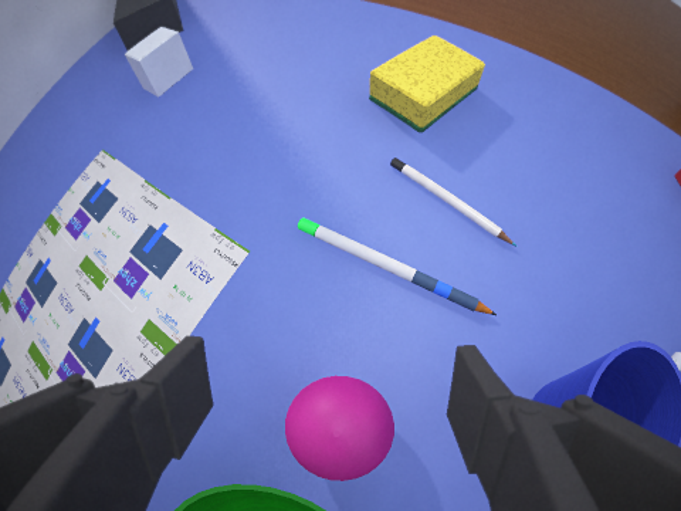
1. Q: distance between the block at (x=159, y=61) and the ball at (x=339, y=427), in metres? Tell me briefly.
distance from the block at (x=159, y=61) to the ball at (x=339, y=427) is roughly 0.351 m
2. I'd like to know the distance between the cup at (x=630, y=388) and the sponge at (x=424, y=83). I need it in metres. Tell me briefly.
Straight-line distance, the cup at (x=630, y=388) to the sponge at (x=424, y=83): 0.263 m.
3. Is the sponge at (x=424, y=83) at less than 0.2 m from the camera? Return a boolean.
false
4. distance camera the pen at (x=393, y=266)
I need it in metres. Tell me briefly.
The estimated depth of the pen at (x=393, y=266) from the camera is 0.226 m.
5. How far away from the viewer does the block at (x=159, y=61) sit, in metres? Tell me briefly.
In this image, the depth of the block at (x=159, y=61) is roughly 0.288 m.
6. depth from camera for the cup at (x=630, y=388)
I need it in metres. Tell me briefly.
In camera coordinates, the cup at (x=630, y=388) has a depth of 0.151 m.
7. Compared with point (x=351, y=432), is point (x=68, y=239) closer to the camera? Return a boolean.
false
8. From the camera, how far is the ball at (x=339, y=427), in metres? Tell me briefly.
The ball at (x=339, y=427) appears at a camera distance of 0.147 m.
